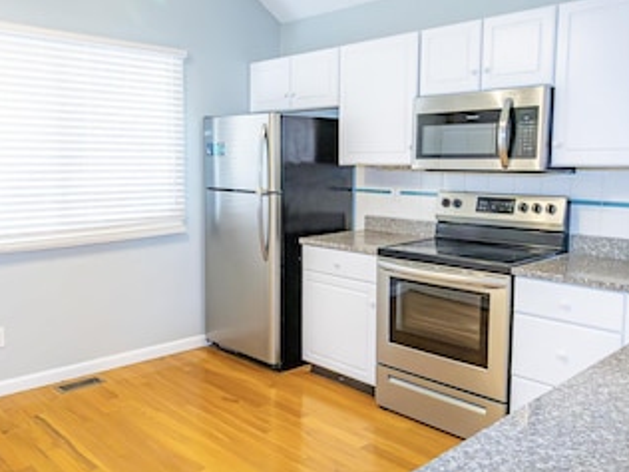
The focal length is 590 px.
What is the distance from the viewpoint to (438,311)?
304cm

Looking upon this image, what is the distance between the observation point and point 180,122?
13.1 ft

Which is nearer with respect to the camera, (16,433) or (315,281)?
(16,433)

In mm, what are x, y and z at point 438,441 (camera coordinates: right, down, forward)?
(603, 1014, 2979)

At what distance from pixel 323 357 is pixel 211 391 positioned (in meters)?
0.73

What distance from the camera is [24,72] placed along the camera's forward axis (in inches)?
127

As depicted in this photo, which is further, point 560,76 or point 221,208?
point 221,208

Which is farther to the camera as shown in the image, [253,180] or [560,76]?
[253,180]

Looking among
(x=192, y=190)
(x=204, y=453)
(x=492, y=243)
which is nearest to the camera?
(x=204, y=453)

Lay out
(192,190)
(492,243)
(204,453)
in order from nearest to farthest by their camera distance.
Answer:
(204,453) < (492,243) < (192,190)

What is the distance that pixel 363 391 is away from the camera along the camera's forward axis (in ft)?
11.7

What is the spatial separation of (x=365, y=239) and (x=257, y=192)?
744 millimetres

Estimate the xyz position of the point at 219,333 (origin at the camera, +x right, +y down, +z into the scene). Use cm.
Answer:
(-69, 70, 417)

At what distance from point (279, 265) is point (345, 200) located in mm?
738

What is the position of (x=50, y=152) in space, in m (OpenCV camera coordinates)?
(-1.57, -0.50, 3.37)

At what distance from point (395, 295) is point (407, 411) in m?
0.62

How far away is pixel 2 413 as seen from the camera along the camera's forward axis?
10.2 ft

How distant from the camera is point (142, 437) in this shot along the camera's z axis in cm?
293

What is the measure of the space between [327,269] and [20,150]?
193 centimetres

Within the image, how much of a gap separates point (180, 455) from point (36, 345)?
129cm

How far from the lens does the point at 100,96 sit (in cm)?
356

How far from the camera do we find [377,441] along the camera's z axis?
296cm

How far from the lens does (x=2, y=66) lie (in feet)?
10.3
